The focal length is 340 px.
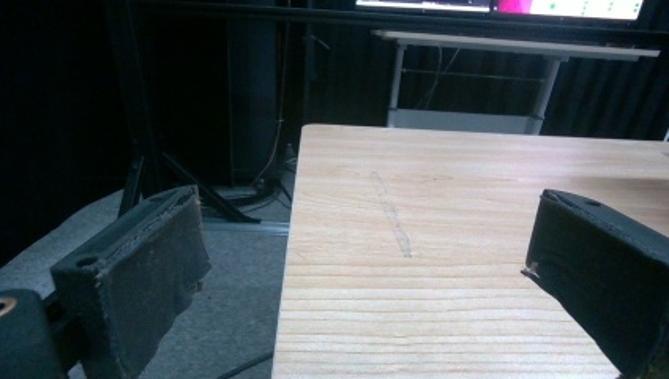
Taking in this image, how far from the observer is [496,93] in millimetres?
1382

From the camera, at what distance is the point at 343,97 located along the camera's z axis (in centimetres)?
135.9

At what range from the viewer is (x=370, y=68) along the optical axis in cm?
131.6

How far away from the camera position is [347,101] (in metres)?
1.37

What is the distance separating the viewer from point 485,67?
4.391 ft
